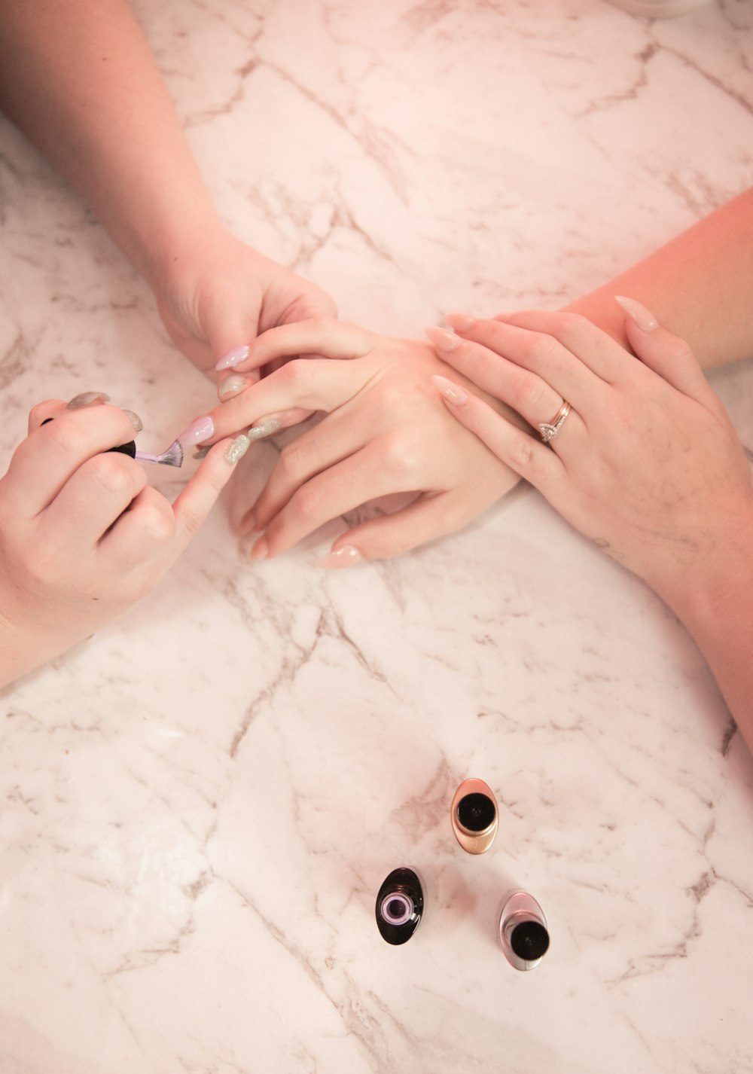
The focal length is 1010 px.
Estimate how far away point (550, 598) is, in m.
0.511
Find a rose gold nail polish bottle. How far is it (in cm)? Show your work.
Location: (474, 816)
Endpoints: (471, 779), (476, 852)
Apparent span = √((476 - 471)² + (852 - 779)²) = 73 px
Physical span ≈ 3.3 cm
Depth = focal length × physical span / apparent span = 1010 × 3.3 / 73 = 45.7 cm
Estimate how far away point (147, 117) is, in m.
0.550
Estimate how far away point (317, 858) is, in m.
0.470
